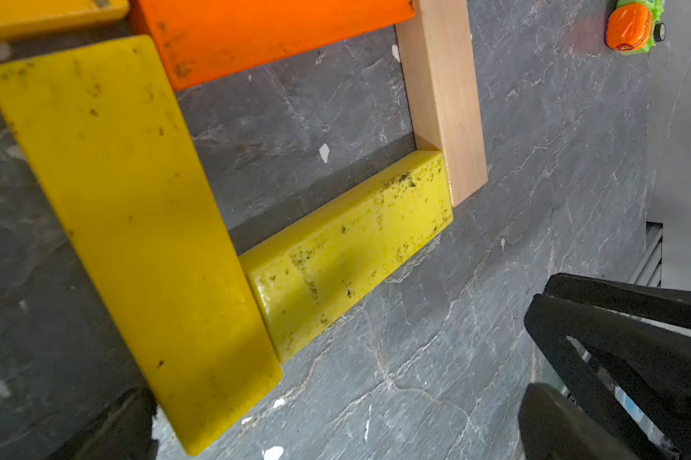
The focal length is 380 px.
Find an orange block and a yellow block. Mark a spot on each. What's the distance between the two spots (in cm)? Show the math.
Orange block: pixel (240, 0), depth ≈ 9.4 cm
Yellow block: pixel (87, 105), depth ≈ 7.5 cm
Difference in the image plane ≈ 3.8 cm
Depth difference = 9.4 - 7.5 = 1.9 cm
Total distance = sqrt(difference in the image plane^2 + depth difference^2) = sqrt(3.8^2 + 1.9^2) = 4.2 cm
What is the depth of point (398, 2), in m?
0.129
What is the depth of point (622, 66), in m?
0.330
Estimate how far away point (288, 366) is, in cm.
12.9
